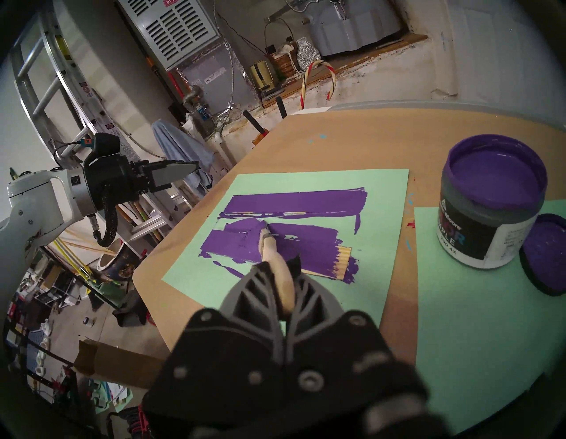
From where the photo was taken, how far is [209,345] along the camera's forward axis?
0.062 meters

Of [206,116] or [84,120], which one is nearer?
[84,120]

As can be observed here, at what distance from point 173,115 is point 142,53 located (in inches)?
20.19

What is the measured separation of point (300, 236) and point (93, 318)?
2.401 m

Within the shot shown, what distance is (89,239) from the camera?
173.0 cm

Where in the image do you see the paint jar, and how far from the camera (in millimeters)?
[490, 203], 101 millimeters

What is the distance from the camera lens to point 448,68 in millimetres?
1057

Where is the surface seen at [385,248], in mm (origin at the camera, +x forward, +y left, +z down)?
(190, -96, 31)

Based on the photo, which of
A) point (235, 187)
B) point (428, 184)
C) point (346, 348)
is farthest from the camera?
point (235, 187)

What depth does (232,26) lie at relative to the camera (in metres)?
1.450

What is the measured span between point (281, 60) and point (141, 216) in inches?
56.02

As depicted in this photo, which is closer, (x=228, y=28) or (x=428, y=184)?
(x=428, y=184)

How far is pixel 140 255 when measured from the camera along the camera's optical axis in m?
1.250

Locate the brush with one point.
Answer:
[270,247]

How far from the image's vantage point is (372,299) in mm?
165

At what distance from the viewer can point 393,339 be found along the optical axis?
0.141 m

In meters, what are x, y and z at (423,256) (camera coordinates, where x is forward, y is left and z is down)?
(0.171, -0.121, 0.036)

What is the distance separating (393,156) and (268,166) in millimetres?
201

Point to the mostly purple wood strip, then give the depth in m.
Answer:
(306, 253), 0.223 m

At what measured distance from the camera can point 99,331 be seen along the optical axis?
148.0 centimetres
